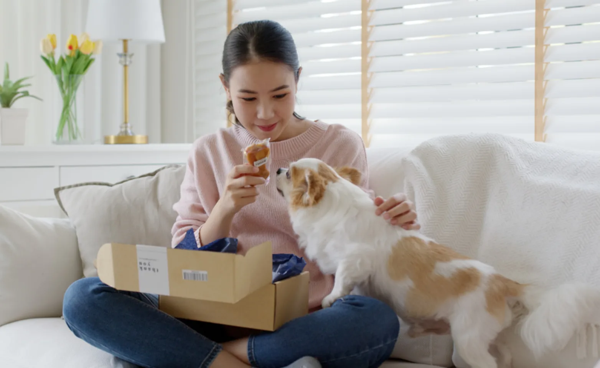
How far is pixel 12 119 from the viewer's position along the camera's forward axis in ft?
7.90

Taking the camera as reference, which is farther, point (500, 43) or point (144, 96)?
point (144, 96)

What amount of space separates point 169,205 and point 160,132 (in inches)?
64.3

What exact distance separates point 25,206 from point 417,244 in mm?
1573

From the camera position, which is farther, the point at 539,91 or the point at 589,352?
the point at 539,91

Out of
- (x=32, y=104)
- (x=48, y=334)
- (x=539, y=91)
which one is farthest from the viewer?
(x=32, y=104)

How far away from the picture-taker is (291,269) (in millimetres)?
1431

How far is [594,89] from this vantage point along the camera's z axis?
2203 millimetres

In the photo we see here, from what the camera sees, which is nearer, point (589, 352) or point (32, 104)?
point (589, 352)

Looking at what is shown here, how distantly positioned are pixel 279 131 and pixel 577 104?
123cm

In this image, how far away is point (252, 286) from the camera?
124 cm

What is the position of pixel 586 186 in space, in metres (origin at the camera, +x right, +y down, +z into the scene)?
(0.67, 0.00, 1.46)

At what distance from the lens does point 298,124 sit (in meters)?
1.81

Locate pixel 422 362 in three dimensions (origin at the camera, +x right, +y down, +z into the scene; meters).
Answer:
(0.30, 0.44, 1.55)

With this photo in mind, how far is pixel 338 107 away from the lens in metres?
2.92

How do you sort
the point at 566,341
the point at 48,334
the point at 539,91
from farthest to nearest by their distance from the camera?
the point at 539,91
the point at 48,334
the point at 566,341

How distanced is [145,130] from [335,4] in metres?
1.27

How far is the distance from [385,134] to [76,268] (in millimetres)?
1498

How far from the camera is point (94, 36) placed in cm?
277

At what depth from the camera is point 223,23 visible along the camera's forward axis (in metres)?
3.25

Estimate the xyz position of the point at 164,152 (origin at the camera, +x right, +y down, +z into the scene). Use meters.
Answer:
(-0.60, -0.14, 2.77)

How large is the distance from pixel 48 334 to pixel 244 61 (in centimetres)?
85

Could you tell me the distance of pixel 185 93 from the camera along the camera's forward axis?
133 inches
